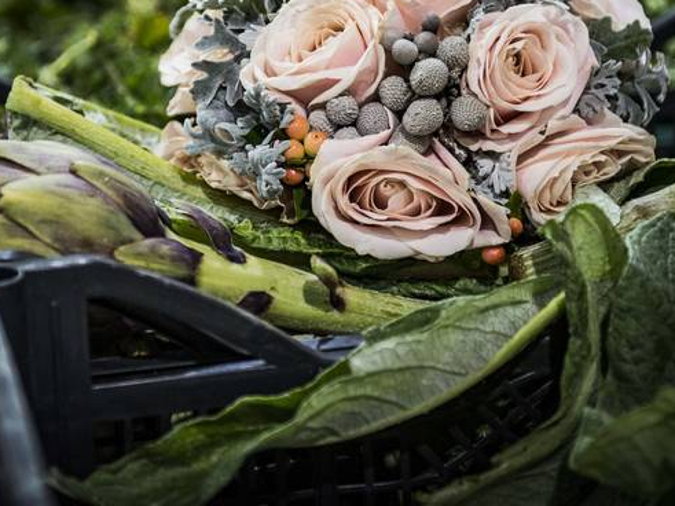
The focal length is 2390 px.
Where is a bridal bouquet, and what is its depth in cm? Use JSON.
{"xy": [411, 76], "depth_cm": 100.4}
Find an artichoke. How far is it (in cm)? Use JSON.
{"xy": [117, 230], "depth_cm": 96.7}
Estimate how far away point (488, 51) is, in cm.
100.1
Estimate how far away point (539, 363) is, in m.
0.96
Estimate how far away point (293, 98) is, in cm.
101.4
